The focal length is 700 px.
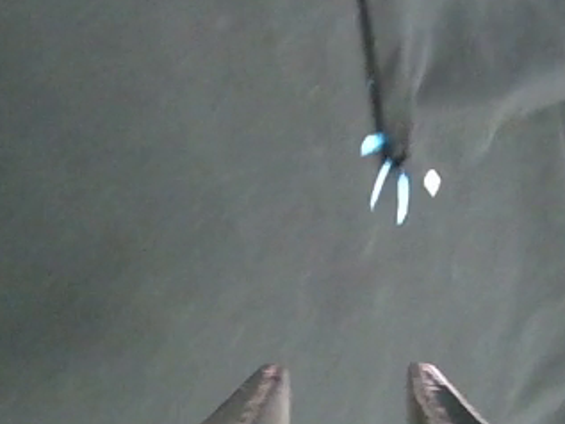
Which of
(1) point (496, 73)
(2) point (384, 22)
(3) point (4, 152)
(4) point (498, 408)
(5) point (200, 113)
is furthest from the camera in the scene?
(4) point (498, 408)

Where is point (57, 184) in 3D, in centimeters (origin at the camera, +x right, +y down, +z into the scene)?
(-4.7, -0.5, 15.3)

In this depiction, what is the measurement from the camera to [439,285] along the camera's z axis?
25.7 cm

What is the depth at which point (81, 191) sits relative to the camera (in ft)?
0.51

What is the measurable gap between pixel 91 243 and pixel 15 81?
1.47 inches

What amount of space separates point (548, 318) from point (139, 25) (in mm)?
242

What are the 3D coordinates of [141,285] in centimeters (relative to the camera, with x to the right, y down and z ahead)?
(-3.4, 1.8, 17.1)

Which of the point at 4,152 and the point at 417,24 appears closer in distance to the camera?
the point at 4,152

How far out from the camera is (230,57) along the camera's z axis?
177mm

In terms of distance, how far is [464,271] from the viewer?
26.7 centimetres

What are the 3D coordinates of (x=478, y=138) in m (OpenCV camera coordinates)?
(0.069, -0.026, 0.244)

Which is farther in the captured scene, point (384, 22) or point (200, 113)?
point (384, 22)

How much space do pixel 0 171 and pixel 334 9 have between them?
0.10 meters

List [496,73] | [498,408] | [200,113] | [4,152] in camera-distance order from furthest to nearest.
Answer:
[498,408]
[496,73]
[200,113]
[4,152]

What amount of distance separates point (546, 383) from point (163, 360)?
0.752ft

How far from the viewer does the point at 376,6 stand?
0.678 feet

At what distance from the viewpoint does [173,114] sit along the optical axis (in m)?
0.17

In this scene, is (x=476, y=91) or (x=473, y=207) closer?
(x=476, y=91)

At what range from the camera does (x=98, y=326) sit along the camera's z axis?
16.5cm

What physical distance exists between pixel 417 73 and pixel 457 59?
19mm

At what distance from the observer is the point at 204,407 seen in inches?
7.48

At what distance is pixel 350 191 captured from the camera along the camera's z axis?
21.4 cm
